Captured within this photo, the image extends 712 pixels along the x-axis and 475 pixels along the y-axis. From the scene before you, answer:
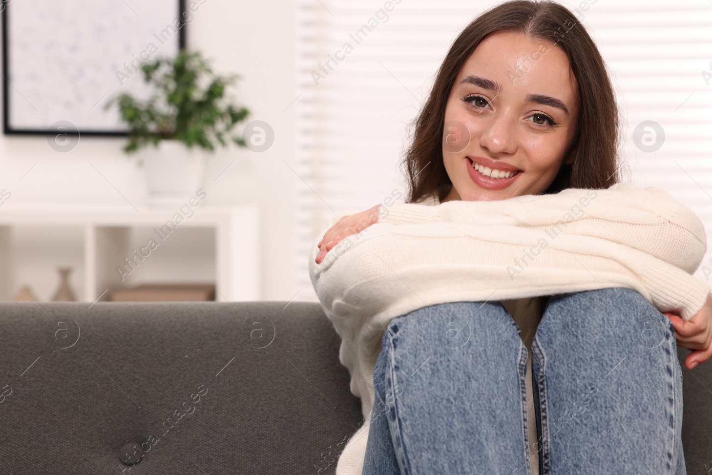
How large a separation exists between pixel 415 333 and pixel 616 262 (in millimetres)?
279

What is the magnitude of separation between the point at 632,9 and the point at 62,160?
84.6 inches

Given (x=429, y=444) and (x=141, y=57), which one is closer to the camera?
(x=429, y=444)

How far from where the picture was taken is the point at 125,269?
233 centimetres

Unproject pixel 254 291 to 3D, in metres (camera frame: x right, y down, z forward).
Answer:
(-0.36, 0.19, 2.23)

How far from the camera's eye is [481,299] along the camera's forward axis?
2.50 ft

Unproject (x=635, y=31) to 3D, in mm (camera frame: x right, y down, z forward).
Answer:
(1011, -746, 2293)

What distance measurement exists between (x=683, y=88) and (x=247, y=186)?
163 cm

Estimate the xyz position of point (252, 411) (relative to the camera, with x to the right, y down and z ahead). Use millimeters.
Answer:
(-165, 277, 1008)

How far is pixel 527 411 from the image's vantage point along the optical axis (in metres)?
0.78

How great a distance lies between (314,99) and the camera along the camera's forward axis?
7.78ft

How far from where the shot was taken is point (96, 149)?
2345 millimetres

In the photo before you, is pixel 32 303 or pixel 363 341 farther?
pixel 32 303

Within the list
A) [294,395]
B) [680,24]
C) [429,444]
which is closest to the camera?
[429,444]

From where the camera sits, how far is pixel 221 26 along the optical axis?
7.65ft

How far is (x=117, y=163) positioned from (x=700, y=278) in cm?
219

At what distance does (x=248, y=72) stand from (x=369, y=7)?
0.51 meters

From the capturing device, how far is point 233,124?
2.18 m

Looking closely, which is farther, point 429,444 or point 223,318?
point 223,318

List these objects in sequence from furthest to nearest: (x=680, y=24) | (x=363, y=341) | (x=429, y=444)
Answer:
1. (x=680, y=24)
2. (x=363, y=341)
3. (x=429, y=444)

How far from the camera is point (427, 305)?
0.75 m

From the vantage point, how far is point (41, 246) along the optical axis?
2400mm

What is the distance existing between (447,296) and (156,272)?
6.08ft
